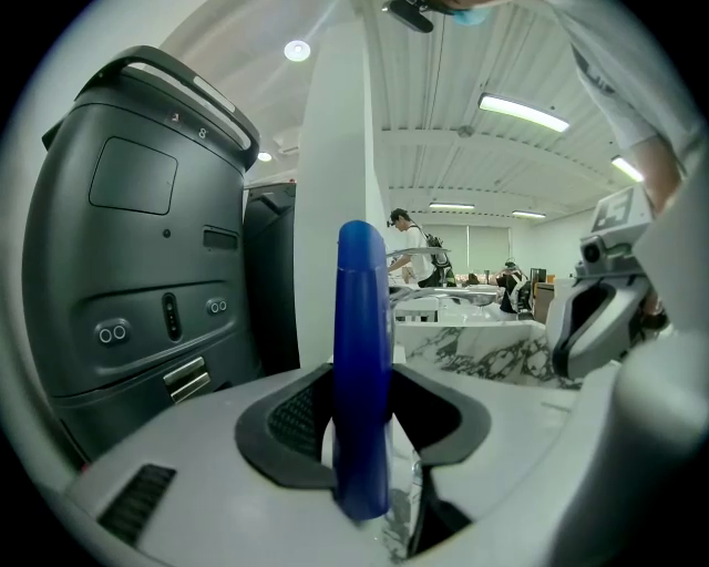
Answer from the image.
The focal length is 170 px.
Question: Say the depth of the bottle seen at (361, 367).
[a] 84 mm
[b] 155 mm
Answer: a

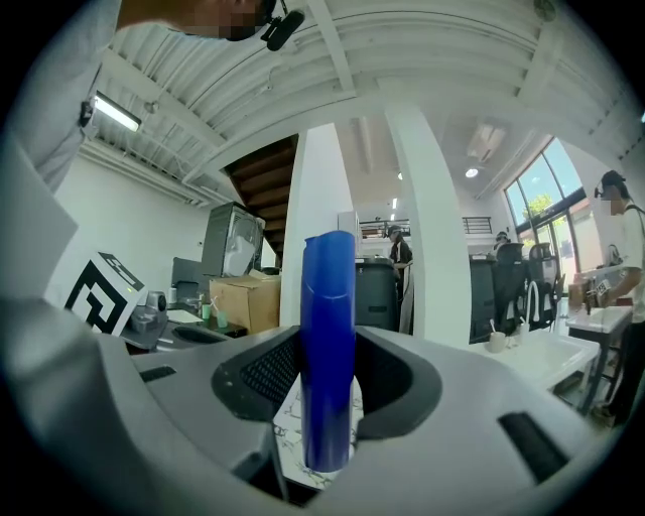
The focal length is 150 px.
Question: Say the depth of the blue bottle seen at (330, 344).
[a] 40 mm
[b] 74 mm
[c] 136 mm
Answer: b

